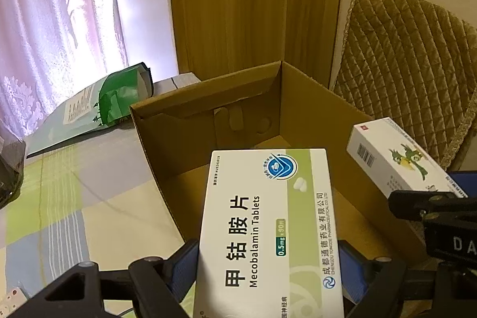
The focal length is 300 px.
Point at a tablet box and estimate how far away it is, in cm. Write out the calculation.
Position in the image: (272, 245)
Edge pixels: (200, 236), (336, 242)
Size in the image = √((336 − 200)² + (242 − 236)²) = 136 px
True size ≈ 6.7 cm
Distance from the camera = focal length × true size / size in the image = 300 × 6.7 / 136 = 14.8 cm
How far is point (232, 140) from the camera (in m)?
0.42
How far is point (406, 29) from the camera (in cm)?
58.4
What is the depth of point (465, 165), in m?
0.65
